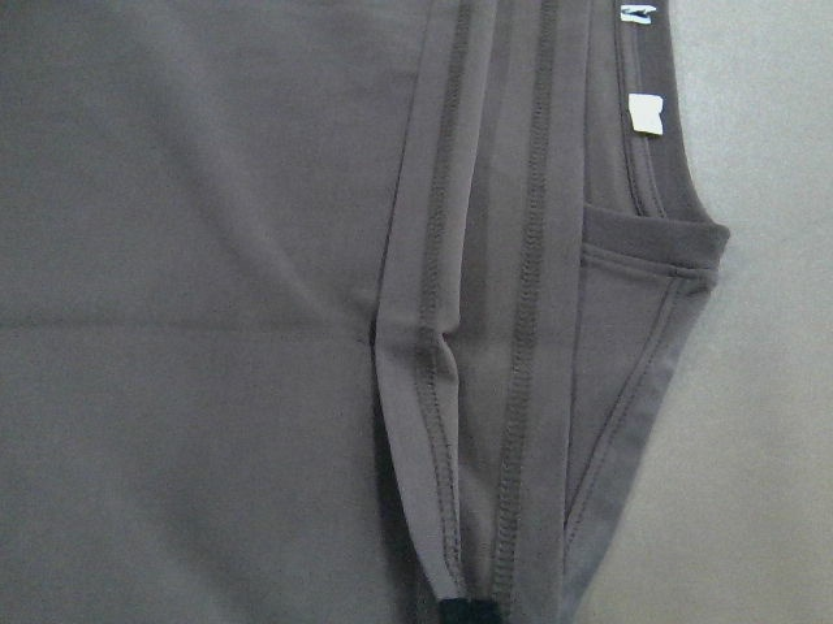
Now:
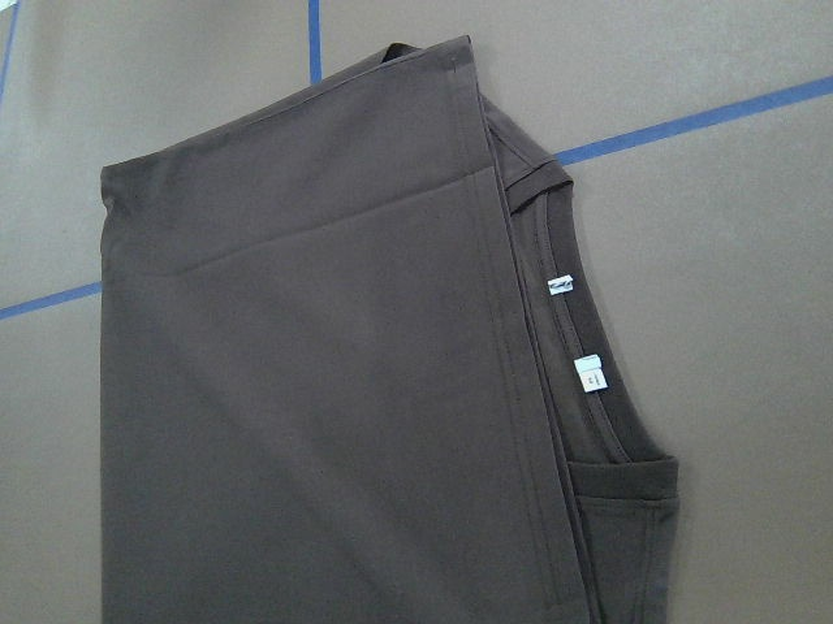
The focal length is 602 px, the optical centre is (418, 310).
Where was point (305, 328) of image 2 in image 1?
out of view
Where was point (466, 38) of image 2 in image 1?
out of view
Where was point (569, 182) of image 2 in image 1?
out of view
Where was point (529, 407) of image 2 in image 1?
[554, 128]
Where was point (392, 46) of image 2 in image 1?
out of view
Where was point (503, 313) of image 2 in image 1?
[552, 21]
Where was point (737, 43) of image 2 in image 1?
out of view
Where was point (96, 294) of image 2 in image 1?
out of view
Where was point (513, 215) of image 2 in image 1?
out of view
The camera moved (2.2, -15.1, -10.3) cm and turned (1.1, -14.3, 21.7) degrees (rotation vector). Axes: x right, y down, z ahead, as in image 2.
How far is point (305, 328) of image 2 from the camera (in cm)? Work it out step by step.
In image 1: out of view, so can't triangulate
Estimated depth: about 40.5 cm
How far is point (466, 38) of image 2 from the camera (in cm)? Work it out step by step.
In image 1: out of view, so can't triangulate
Estimated depth: about 42.7 cm
